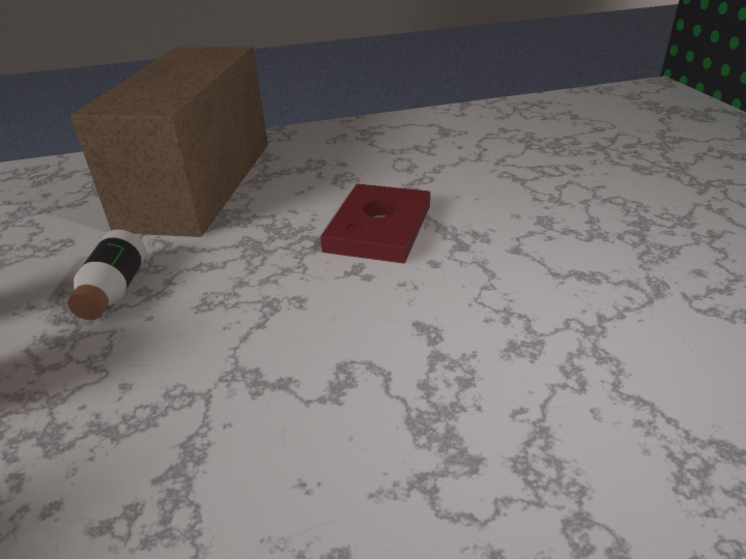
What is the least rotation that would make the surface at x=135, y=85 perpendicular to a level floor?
90 degrees
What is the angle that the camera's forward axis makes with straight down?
54 degrees
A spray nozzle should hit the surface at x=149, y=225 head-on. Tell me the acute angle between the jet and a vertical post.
90 degrees
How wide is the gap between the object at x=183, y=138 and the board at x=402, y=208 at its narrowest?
0.139 m
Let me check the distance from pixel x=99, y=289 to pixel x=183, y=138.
0.173 m
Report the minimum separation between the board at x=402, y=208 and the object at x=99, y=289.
0.174 m
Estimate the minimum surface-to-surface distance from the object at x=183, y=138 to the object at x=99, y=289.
0.057 m
